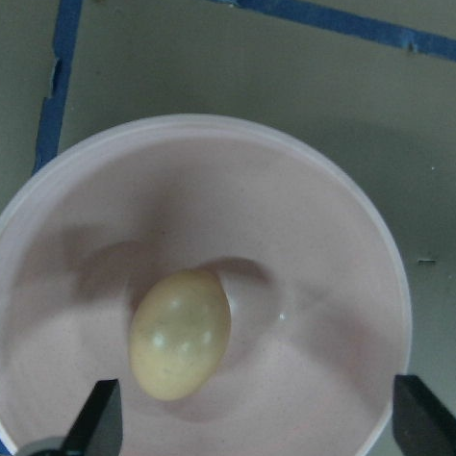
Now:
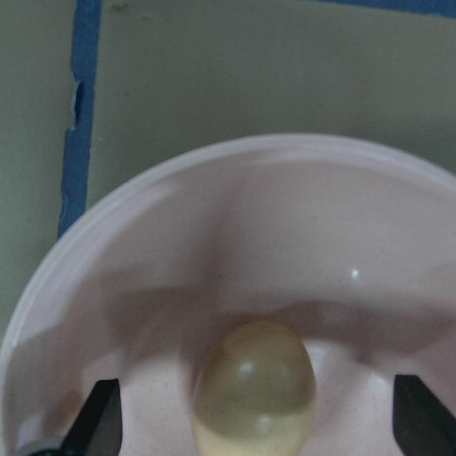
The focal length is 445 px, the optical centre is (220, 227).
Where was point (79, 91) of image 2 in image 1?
[57, 67]
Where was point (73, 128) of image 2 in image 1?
[50, 97]
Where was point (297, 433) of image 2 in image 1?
[211, 357]
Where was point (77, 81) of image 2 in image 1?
[57, 57]
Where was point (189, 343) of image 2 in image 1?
[133, 285]
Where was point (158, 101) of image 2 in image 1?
[123, 82]
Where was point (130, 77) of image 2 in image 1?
[102, 59]
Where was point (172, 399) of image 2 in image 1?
[115, 330]
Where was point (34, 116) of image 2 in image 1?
[17, 84]
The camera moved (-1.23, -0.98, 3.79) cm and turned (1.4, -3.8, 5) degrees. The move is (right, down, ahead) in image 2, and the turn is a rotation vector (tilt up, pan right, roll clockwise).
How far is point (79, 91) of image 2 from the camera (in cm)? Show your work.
In image 1: (57, 67)
Lens distortion: small
Without the rotation = (57, 67) rotated by (-1.4, 3.8, -5) degrees = (79, 96)
Parallax in y = 96 - 91 = 5 px, too small to triangulate
Depth ≈ 16.9 cm
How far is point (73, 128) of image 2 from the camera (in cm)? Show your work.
In image 1: (50, 97)
Lens distortion: small
Without the rotation = (50, 97) rotated by (-1.4, 3.8, -5) degrees = (74, 125)
Parallax in y = 125 - 128 = -3 px, too small to triangulate
Depth ≈ 17.1 cm
